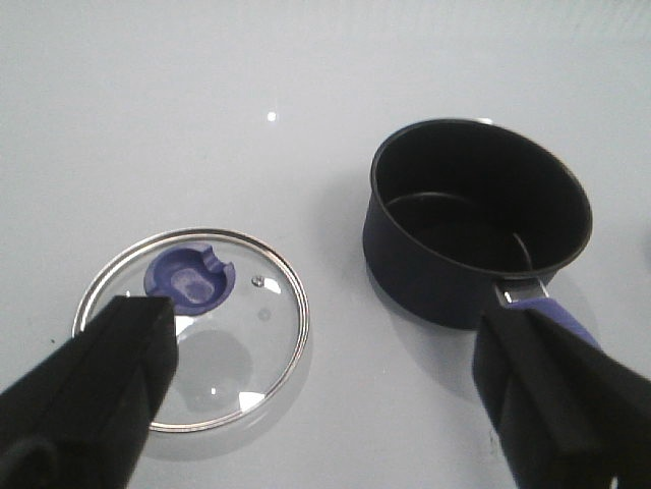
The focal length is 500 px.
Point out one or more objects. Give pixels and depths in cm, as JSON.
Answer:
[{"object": "lid", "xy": [193, 331], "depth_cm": 38.3}]

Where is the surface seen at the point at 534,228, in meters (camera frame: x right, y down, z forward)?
(0.186, 0.006, 0.448)

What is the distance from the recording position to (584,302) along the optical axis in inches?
17.15

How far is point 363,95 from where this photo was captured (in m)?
0.624

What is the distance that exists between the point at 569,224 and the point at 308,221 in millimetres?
221

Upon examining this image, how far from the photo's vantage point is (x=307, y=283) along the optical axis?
0.422 meters

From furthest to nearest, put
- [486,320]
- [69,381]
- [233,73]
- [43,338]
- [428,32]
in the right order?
[428,32] > [233,73] > [43,338] > [486,320] > [69,381]

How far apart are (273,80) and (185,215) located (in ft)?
0.803

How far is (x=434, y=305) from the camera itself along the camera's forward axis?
38.2cm

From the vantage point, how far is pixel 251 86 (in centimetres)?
61.4

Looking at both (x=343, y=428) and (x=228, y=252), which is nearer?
(x=343, y=428)

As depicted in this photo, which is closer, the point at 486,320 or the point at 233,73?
the point at 486,320

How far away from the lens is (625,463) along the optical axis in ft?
0.227

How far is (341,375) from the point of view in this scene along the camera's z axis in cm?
37.0

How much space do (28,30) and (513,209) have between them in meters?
0.631

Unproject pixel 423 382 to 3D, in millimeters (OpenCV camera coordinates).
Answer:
(72, 119, 372)

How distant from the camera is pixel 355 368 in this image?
0.375 meters
